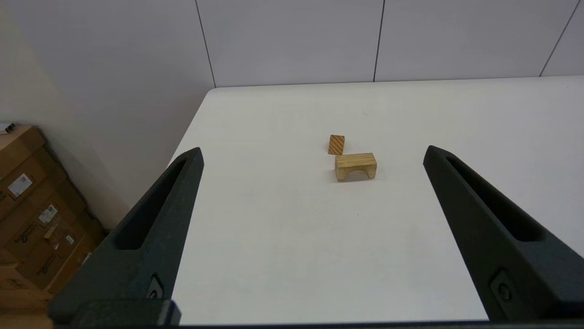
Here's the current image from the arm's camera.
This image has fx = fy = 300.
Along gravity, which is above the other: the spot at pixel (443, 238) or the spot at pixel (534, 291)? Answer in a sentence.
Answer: The spot at pixel (534, 291) is higher.
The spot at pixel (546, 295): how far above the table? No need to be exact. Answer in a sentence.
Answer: Its height is 10 inches.
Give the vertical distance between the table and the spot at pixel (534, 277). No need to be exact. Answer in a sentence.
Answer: Its height is 10 inches.
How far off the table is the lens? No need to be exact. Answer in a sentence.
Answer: It's 13 inches up.
